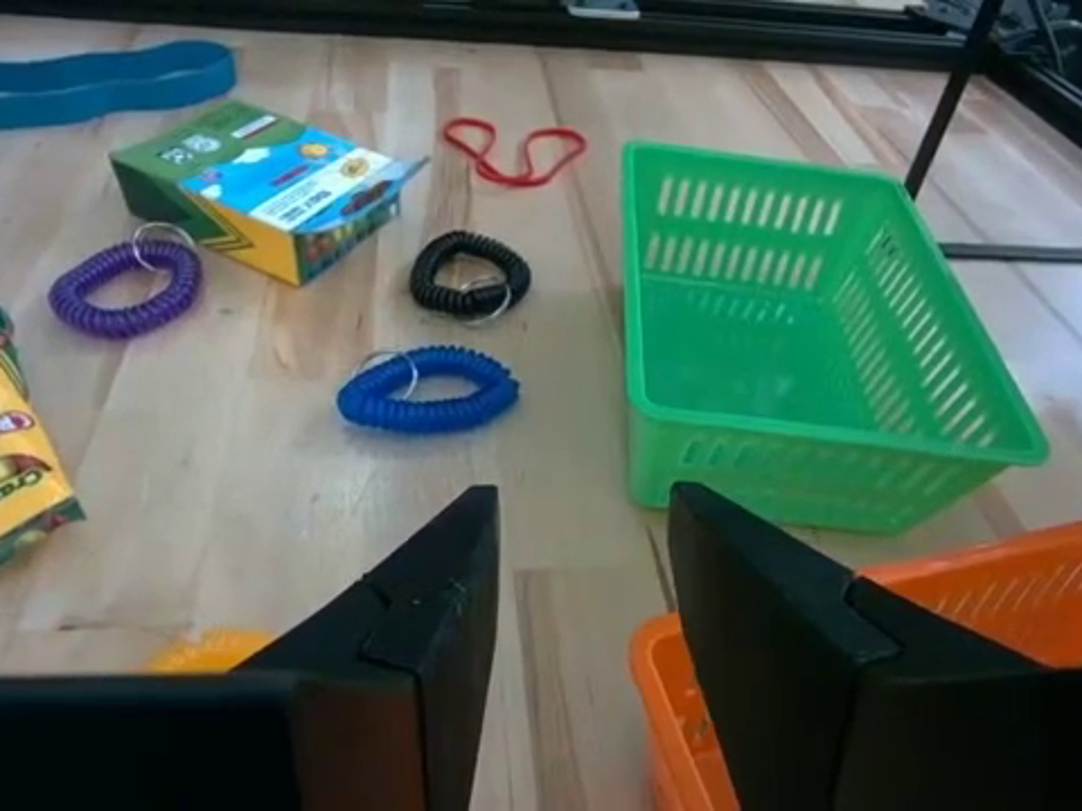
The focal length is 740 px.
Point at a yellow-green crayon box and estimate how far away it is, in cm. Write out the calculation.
Location: (276, 190)
Edge pixels: (126, 147), (377, 228)
Apparent size = sqrt((377 - 126)^2 + (228 - 147)^2) = 264 px
Actual size: about 10.9 cm
Distance from the camera = focal length * actual size / apparent size = 740 * 10.9 / 264 = 30.6 cm
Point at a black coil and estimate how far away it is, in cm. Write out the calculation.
Location: (476, 302)
Edge pixels: (416, 261), (527, 292)
Apparent size = sqrt((527 - 416)^2 + (292 - 261)^2) = 115 px
Actual size: about 4.7 cm
Distance from the camera = focal length * actual size / apparent size = 740 * 4.7 / 115 = 30.2 cm
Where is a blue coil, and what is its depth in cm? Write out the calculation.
Location: (370, 408)
Edge pixels: (341, 390), (517, 390)
Apparent size = 517 - 341 = 176 px
Actual size: about 5.9 cm
Distance from the camera = focal length * actual size / apparent size = 740 * 5.9 / 176 = 24.8 cm
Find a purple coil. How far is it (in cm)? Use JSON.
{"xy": [125, 323], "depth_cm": 26.4}
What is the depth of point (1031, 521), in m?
0.250
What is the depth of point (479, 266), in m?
0.317
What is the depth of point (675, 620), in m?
0.147
